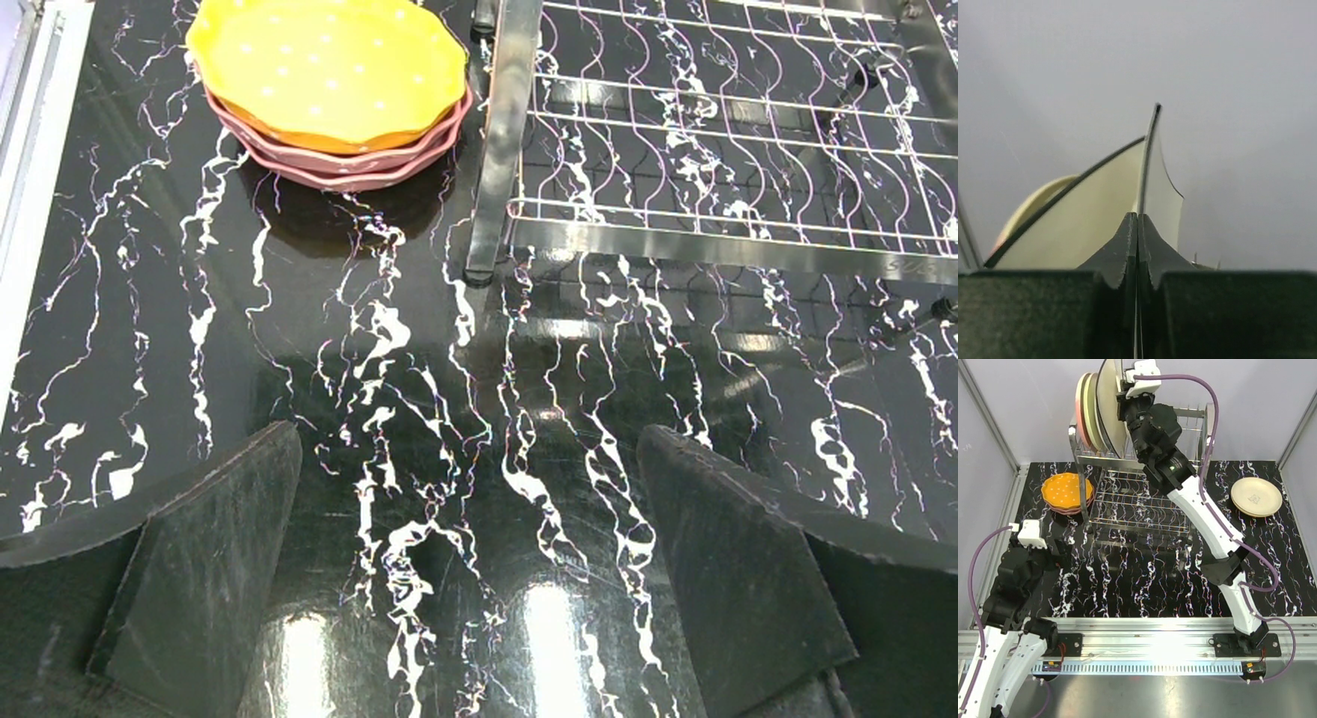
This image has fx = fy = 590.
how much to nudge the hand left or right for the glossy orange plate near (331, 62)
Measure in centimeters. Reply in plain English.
Should be 11.3cm to the left.
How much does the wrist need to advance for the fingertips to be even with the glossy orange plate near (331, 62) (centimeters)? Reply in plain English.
Close to 37.1cm.
